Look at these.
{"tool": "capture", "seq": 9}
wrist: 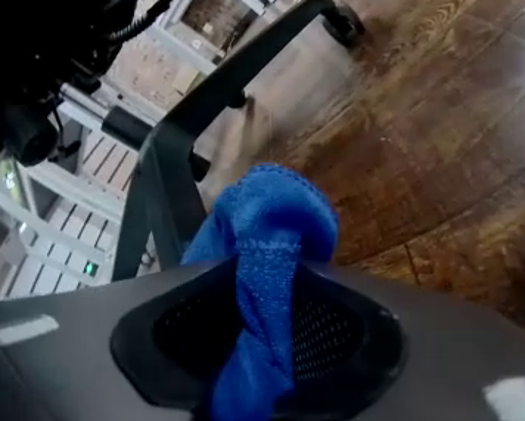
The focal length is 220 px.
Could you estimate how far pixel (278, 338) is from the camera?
4.4 inches
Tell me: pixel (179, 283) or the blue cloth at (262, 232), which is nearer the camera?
pixel (179, 283)
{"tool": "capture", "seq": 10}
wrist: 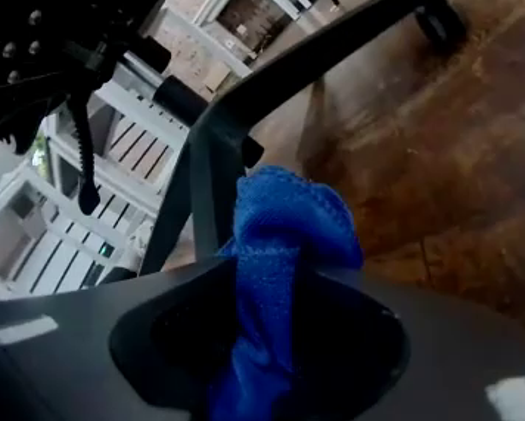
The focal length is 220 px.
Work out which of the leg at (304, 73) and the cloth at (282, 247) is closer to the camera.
the cloth
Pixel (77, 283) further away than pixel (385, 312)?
yes
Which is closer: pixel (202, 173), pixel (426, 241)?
pixel (426, 241)
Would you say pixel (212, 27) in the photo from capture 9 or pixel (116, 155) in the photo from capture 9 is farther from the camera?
pixel (116, 155) in the photo from capture 9
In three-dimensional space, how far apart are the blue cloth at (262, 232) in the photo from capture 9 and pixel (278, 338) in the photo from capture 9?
2.2 inches
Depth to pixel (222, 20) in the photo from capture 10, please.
75.7 inches
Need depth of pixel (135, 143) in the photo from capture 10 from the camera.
96.4 inches
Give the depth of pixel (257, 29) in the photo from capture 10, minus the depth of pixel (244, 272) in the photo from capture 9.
73.6 inches
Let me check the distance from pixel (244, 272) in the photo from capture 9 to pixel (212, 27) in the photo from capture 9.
109.3 inches
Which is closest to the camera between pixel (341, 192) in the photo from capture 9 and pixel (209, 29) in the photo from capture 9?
pixel (341, 192) in the photo from capture 9
